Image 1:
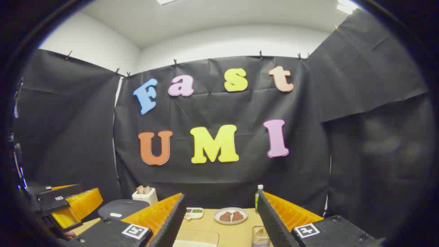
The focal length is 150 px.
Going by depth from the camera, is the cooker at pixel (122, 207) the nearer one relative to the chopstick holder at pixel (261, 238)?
nope
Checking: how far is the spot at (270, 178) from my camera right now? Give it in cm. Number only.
91.3
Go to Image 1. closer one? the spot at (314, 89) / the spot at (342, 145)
spot at (342, 145)
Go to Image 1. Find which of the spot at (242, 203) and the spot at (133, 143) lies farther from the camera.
spot at (133, 143)
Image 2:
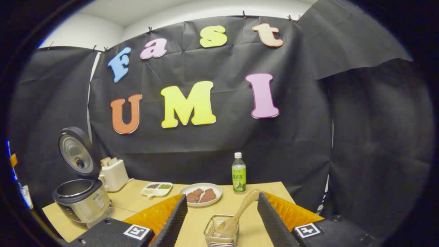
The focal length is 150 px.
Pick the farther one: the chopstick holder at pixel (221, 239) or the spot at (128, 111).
spot at (128, 111)
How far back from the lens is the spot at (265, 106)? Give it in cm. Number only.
78.8
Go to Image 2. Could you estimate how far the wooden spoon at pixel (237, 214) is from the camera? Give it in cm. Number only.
27.3
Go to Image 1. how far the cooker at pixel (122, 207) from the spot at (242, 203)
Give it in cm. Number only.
80.7
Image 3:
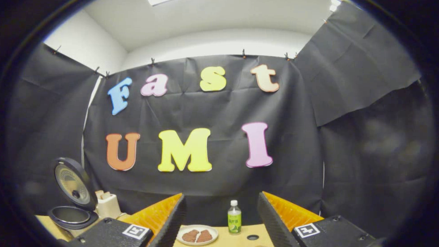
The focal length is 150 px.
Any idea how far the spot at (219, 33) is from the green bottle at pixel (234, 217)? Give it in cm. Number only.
240.4
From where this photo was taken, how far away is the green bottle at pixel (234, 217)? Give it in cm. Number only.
48.7
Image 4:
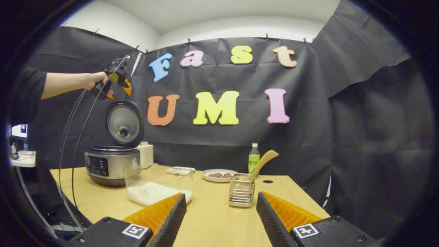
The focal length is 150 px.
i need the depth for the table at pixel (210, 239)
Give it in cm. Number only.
20.5
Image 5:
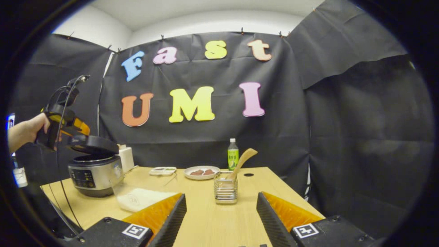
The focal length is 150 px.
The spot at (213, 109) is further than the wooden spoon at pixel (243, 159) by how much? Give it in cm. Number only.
61.3
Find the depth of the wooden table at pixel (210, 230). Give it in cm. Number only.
26.2
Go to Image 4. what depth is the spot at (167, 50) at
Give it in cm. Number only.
127.2
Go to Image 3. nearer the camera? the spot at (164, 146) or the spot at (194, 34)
spot at (164, 146)
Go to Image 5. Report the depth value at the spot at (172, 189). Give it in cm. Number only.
52.6
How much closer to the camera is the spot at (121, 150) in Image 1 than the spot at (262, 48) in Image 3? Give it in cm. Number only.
57.7
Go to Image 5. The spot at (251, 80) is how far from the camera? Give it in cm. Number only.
107.4
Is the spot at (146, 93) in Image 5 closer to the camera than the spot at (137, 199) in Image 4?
nope
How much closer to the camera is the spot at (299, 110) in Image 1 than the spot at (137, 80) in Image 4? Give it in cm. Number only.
21.7
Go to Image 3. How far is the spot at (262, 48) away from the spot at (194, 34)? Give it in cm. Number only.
106.3
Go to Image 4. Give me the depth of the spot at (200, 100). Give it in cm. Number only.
113.0
